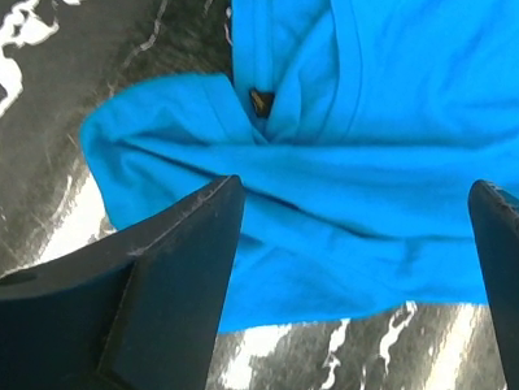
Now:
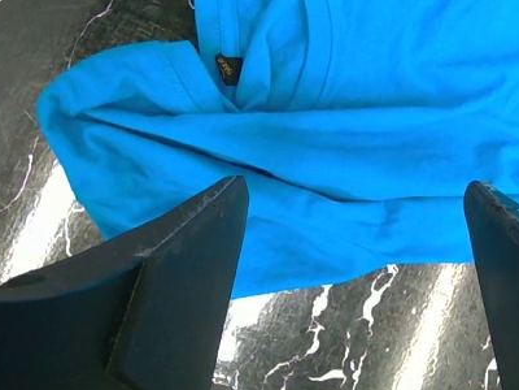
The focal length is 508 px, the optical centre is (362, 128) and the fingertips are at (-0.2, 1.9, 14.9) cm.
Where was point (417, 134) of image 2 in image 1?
[440, 173]
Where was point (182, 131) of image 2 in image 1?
[213, 161]
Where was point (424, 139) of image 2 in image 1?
[448, 179]
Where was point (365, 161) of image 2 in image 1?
[388, 199]
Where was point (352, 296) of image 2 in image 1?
[370, 332]
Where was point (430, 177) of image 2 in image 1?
[451, 217]
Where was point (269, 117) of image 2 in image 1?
[297, 150]
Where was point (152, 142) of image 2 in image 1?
[184, 170]
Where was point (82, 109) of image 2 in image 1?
[121, 136]
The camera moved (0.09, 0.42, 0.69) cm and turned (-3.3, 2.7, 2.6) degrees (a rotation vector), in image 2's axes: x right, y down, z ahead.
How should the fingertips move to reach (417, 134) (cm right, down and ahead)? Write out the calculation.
In image 1: (440, 173)
Lens distortion: small
With the camera's turn undone = (440, 173) rotated by (3.3, -2.7, -2.6) degrees = (417, 140)
Disparity in y = 140 − 134 = 6 px, too small to triangulate
Depth by eye ≈ 32.4 cm
Right of the camera = (x − centre x) × depth ÷ focal length = (417 − 362) × 32.4 ÷ 508 = 3.5 cm
Down from the camera = (y − centre y) × depth ÷ focal length = (134 − 128) × 32.4 ÷ 508 = 0.4 cm
From the fingertips = (right, down, depth) − fingertips = (3.5, 0.4, 32.4) − (-0.2, 1.9, 14.9) = (3.7, -1.5, 17.5) cm
If I closed now, would that point be between the fingertips? no
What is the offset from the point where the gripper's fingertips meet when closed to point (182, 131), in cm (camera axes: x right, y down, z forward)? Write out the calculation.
In image 1: (213, 161)
Lens distortion: small
With the camera's turn undone = (213, 161) rotated by (3.3, -2.7, -2.6) degrees = (188, 139)
Disparity in y = 139 − 131 = 8 px, too small to triangulate
Depth by eye ≈ 26.3 cm
Right of the camera = (x − centre x) × depth ÷ focal length = (182 − 362) × 26.3 ÷ 508 = -9.3 cm
Down from the camera = (y − centre y) × depth ÷ focal length = (131 − 128) × 26.3 ÷ 508 = 0.2 cm
From the fingertips = (right, down, depth) − fingertips = (-9.3, 0.2, 26.3) − (-0.2, 1.9, 14.9) = (-9.1, -1.7, 11.4) cm
If I closed now, would that point be between the fingertips? no
